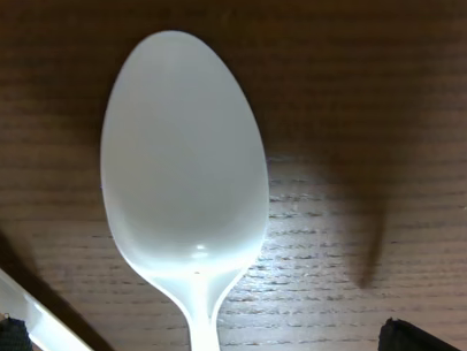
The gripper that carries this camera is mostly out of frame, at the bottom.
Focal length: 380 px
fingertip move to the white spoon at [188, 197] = 0.002 metres left, 0.036 metres up, 0.008 metres forward
